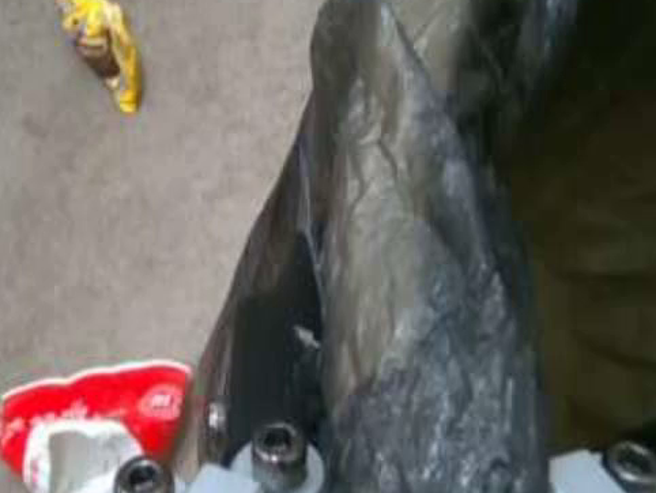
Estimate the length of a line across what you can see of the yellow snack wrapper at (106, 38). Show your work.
True span ≈ 6.1 cm
Edges: (82, 55), (127, 25)
Apparent span = √((127 - 82)² + (55 - 25)²) = 54 px
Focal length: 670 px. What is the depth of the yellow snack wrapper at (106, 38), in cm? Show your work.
Distance from the camera = focal length × true span / apparent span = 670 × 6.1 / 54 = 75.7 cm
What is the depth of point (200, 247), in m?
0.64
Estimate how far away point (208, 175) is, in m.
0.69
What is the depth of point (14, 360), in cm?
59.3
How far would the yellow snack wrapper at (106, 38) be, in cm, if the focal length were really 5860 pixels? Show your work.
Distance from the camera = focal length × true span / apparent span = 5860 × 6.1 / 54 = 662.0 cm
